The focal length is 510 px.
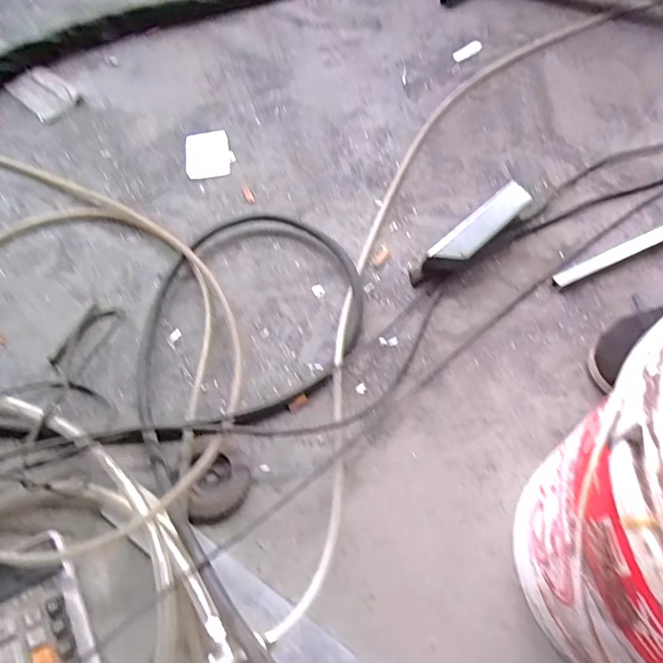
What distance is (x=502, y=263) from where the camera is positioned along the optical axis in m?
0.739

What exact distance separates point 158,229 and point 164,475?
0.397m

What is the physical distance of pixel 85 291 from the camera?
749 mm

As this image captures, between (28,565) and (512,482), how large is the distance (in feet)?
1.737

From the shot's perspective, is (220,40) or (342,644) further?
(220,40)

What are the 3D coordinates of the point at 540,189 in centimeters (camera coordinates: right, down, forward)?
(32.0, -21.7, 77.9)

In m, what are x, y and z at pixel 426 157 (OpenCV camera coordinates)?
(0.157, -0.286, 0.840)

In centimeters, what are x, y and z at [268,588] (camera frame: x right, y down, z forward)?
(-6.7, 27.2, 53.8)

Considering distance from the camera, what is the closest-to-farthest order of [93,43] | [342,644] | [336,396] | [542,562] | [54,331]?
[542,562] < [342,644] < [336,396] < [54,331] < [93,43]

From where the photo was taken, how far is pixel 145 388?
66.3cm

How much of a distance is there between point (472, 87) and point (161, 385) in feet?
2.414

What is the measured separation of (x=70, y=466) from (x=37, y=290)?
30.5 cm

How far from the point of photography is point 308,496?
60.2 cm

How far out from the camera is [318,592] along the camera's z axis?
0.531 meters

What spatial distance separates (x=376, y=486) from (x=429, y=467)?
0.066 m

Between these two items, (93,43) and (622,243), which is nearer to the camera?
(622,243)

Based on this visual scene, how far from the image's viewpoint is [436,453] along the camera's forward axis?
0.607 meters

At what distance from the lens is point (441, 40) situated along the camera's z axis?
38.24 inches

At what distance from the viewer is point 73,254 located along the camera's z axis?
2.562ft

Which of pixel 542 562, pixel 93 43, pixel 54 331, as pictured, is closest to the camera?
pixel 542 562

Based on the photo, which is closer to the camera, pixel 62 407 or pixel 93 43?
pixel 62 407

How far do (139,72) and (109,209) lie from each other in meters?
0.394

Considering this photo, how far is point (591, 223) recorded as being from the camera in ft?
2.501
